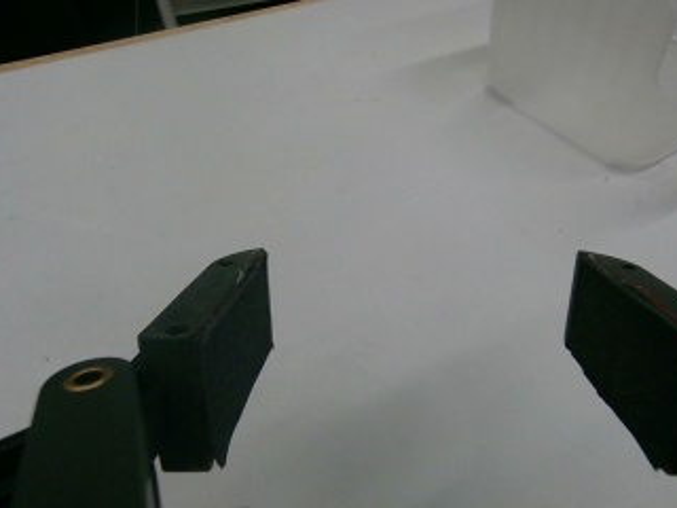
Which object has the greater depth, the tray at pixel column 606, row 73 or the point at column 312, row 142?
the point at column 312, row 142

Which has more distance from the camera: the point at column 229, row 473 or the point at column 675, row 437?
the point at column 229, row 473

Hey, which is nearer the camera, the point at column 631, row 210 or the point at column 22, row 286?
the point at column 22, row 286

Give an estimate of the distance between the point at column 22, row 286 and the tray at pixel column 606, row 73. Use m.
0.355 m

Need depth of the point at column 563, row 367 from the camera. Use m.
0.222 m

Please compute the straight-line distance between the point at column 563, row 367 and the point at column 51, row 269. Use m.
0.266 m

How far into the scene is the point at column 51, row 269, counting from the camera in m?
0.248 m

